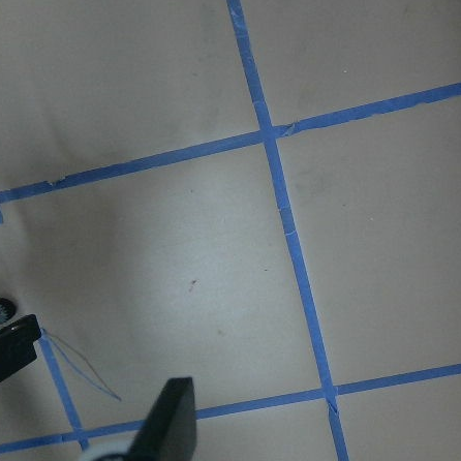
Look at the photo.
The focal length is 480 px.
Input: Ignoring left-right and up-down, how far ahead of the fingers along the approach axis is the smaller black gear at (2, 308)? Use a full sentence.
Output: The along-axis distance from the fingertips to the smaller black gear at (2, 308) works out to 10.3 inches.
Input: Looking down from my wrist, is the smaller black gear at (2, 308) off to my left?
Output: Yes
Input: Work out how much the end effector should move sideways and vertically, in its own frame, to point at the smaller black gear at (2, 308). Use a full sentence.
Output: The in-plane displacement from the gripper axis to the smaller black gear at (2, 308) amounts to 11.0 inches left and 2.2 inches down.
